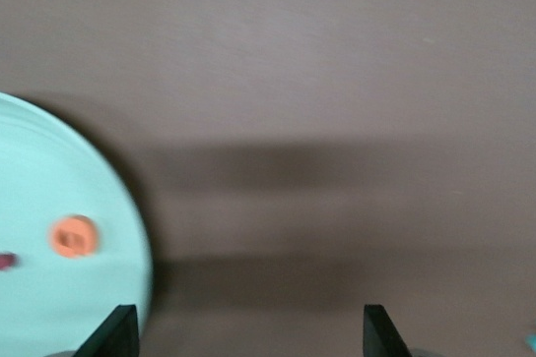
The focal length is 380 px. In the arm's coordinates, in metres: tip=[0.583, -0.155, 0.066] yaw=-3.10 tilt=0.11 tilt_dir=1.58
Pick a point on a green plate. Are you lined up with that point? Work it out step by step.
Green plate: pixel (29, 173)
Spot straight below the gripper: (259, 244)
Offset right in the picture ≈ -0.136 m
Offset up in the picture ≈ 0.049 m
Picture right, in the arm's axes = (cos(yaw), sin(yaw)) = (cos(-3.10), sin(-3.10)) = (-0.999, -0.042)
Picture up, in the arm's axes = (-sin(yaw), cos(yaw)) = (0.042, -0.999)
Move = offset right × picture right + offset up × picture up = -0.136 × (-0.999, -0.042) + 0.049 × (0.042, -0.999) = (0.138, -0.043) m
Goal = tip + move = (0.583, -0.155) + (0.138, -0.043) = (0.721, -0.198) m
Length of the move = √(0.138² + (-0.043)²) = 0.145 m
Lined up (within 0.02 m)? 0.145 ≥ 0.02, so no
